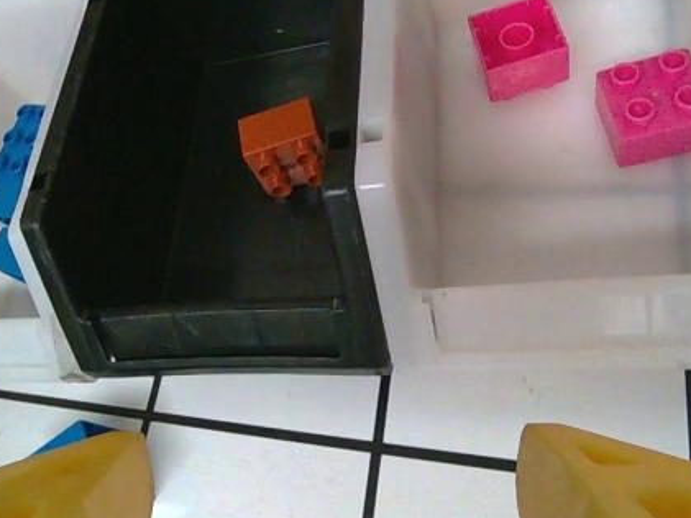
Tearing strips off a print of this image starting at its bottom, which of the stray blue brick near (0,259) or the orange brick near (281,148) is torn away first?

the stray blue brick

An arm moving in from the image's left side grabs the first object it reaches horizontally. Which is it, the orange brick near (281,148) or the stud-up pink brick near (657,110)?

the orange brick

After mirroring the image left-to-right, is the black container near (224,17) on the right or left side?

right

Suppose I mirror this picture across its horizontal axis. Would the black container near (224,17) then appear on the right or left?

left

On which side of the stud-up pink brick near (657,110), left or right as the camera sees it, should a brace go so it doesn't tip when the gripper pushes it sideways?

right

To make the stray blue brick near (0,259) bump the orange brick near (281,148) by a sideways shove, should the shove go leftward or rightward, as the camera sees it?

rightward

